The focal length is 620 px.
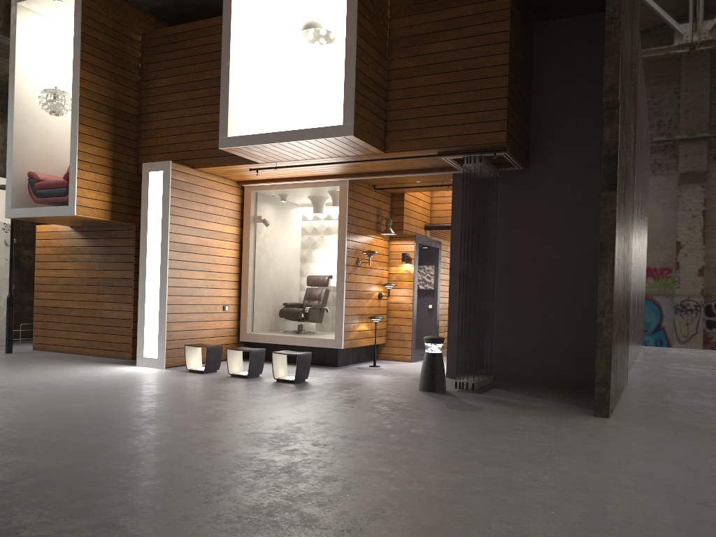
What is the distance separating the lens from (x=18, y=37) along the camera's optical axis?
32.0ft

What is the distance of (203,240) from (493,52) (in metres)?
5.17

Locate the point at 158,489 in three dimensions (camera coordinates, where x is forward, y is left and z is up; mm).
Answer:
(3640, 1173, -1115)

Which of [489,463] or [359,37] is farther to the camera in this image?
[359,37]

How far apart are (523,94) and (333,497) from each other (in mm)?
6466

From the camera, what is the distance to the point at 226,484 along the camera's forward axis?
12.4 ft

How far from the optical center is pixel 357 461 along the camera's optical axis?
4396 mm

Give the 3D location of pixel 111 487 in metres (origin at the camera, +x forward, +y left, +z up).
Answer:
(3.64, 1.45, -1.11)

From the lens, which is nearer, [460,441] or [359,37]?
[460,441]

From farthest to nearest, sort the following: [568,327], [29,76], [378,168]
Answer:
[29,76], [378,168], [568,327]

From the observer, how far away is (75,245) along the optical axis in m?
10.8

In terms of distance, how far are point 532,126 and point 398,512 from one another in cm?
678

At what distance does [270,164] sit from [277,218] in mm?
2343

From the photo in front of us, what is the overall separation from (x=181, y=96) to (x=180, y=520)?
26.5 feet

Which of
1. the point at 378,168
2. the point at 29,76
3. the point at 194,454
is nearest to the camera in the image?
the point at 194,454

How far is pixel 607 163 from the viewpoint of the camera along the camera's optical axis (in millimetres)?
6378

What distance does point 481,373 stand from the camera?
8136 mm

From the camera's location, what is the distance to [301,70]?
9.66m

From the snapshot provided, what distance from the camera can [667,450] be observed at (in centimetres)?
502

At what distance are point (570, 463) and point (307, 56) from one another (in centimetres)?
748

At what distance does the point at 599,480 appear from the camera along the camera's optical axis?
4104mm

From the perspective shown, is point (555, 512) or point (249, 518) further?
point (555, 512)

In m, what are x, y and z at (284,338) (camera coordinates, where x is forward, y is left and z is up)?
(10.31, 1.22, -0.64)
